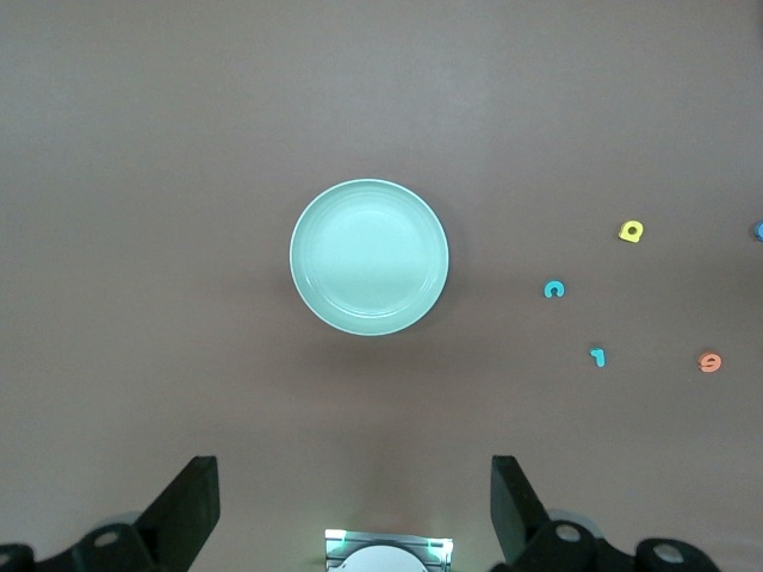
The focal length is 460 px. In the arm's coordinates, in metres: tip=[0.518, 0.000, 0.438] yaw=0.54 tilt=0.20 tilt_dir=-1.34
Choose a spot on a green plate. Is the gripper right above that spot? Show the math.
Green plate: pixel (371, 255)
Going straight down, the gripper lands at: (398, 243)
Error right in the picture ≈ -0.035 m
Error up in the picture ≈ -0.015 m
Picture right, in the arm's axes = (cos(yaw), sin(yaw)) = (cos(0.54), sin(0.54)) = (0.858, 0.514)
Picture up, in the arm's axes = (-sin(yaw), cos(yaw)) = (-0.514, 0.858)
Move = error right × picture right + error up × picture up = -0.035 × (0.858, 0.514) + (-0.015) × (-0.514, 0.858) = (-0.022, -0.031) m
Goal = tip + move = (0.518, 0.000) + (-0.022, -0.031) = (0.496, -0.031) m
Distance to move = √((-0.022)² + (-0.031)²) = 0.038 m
Lined up (within 0.02 m)? 0.038 ≥ 0.02, so no
